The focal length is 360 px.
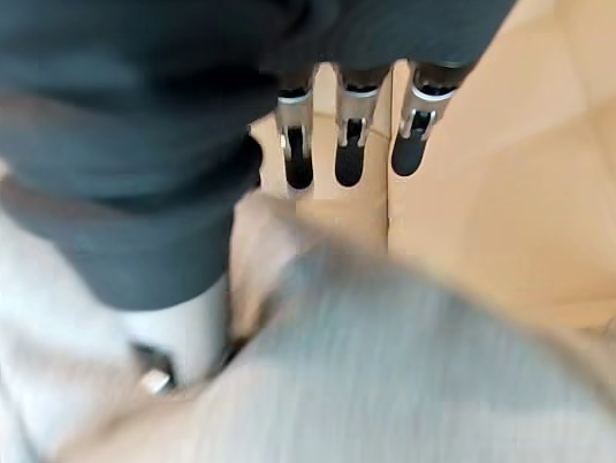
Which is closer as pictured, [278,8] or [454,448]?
[278,8]

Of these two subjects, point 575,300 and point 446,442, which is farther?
point 575,300

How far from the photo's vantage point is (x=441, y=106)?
0.14 meters

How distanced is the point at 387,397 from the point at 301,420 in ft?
0.07

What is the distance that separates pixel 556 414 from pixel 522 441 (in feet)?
0.04

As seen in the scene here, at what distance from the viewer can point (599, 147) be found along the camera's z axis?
381 millimetres

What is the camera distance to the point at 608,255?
341 mm

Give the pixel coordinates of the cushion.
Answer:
(411, 397)

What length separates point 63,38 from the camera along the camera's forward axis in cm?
3.7

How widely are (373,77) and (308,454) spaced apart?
104 millimetres

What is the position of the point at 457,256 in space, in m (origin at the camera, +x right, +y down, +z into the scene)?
(0.182, 0.031, 0.460)

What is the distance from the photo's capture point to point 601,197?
0.36m

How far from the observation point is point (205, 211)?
60 millimetres

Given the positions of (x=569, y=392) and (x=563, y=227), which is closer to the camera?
(x=569, y=392)

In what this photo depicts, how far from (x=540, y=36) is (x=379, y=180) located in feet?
0.85

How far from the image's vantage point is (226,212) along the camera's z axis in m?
0.06

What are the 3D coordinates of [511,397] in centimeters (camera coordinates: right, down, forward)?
(5.1, 4.2, 9.3)

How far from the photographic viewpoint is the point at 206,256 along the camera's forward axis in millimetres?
71
